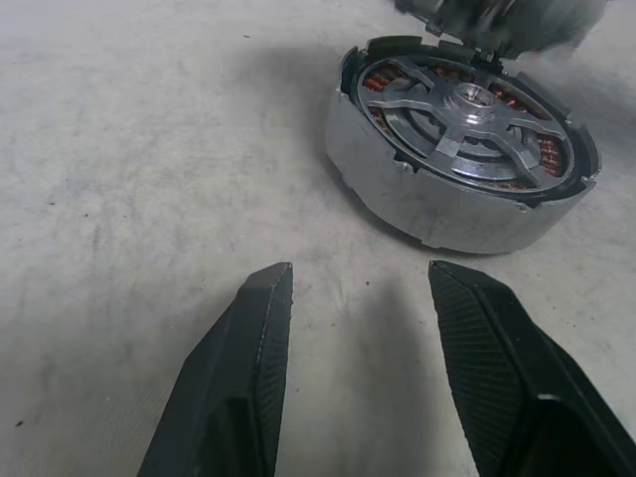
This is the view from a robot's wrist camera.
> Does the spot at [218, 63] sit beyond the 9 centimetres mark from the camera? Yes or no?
yes
